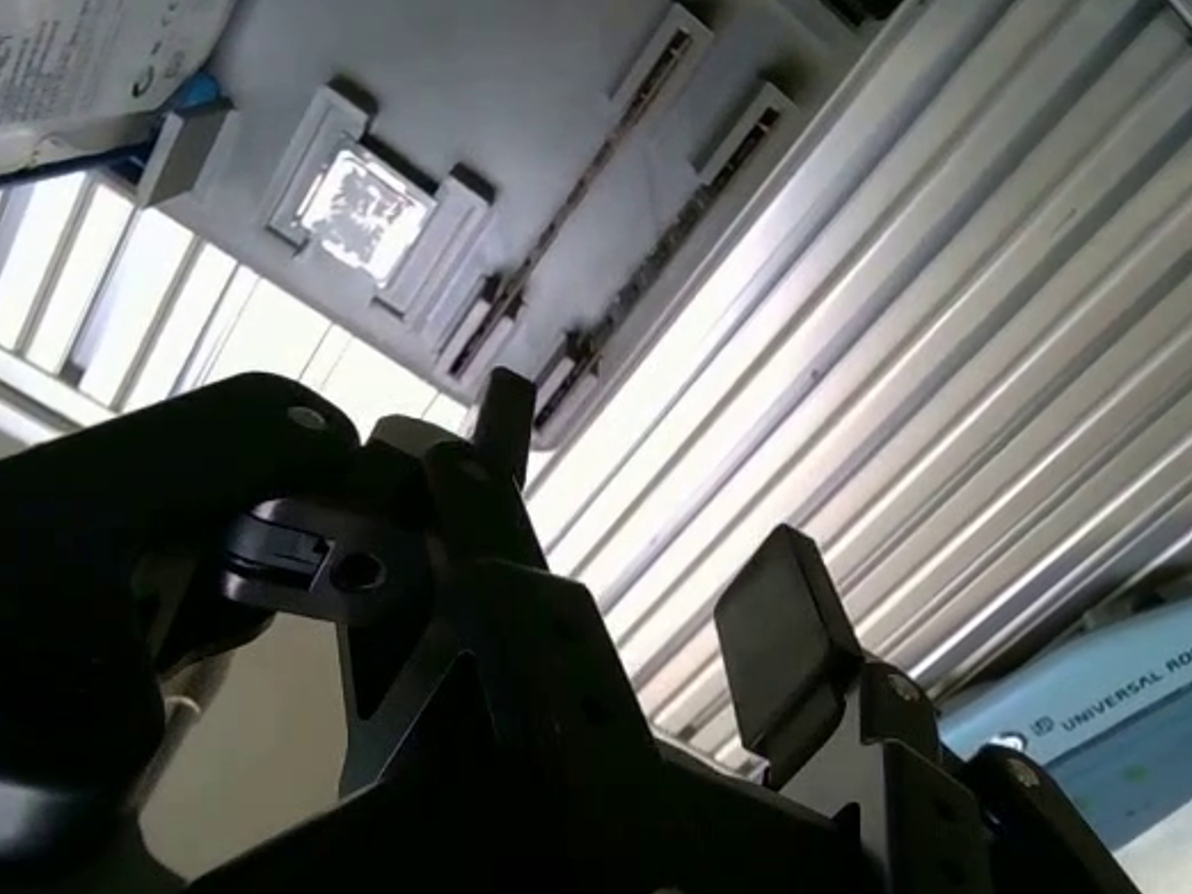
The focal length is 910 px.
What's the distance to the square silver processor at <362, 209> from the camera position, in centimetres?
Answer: Around 30.6 cm.
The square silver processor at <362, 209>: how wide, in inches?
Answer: My estimate is 1.4 in.
